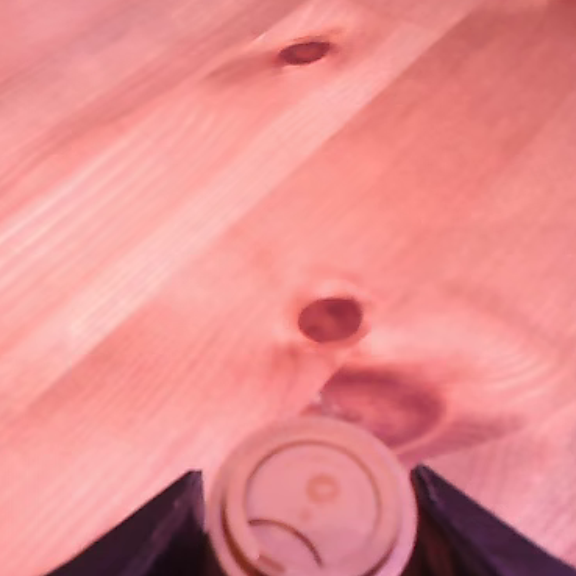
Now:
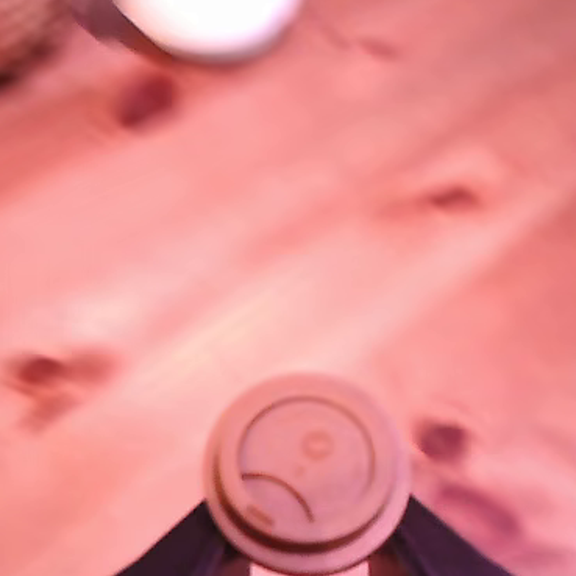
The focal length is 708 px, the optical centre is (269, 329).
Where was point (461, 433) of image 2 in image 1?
[351, 305]
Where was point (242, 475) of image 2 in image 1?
moved
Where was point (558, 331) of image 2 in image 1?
[452, 174]
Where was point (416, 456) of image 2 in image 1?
[295, 342]
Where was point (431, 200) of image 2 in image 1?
[282, 57]
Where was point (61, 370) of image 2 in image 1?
out of view
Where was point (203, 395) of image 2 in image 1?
[3, 314]
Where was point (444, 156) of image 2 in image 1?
[291, 11]
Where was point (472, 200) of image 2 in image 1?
[331, 51]
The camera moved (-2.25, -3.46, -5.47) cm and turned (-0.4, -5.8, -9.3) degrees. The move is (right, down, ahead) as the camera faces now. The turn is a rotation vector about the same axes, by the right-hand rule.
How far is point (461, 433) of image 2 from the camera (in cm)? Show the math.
In image 1: (351, 305)
Lens distortion: small
Without the rotation = (351, 305) rotated by (0.4, 5.8, 9.3) degrees = (428, 319)
Disparity in y = 319 - 433 = -114 px
Pixels from centre = 319 - 329 = -10 px
Depth = (focal length · move down - pixels from centre · move ahead) / disparity = (708 · (-3.46) - (-10) · (-5.47)) / (-114) = (-2449.68 - 54.7) / (-114) = -2504.38 / (-114) = 22.0 cm
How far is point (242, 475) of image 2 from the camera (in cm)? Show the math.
In image 1: it moved, so can't triangulate
Depth ≈ 9.9 cm
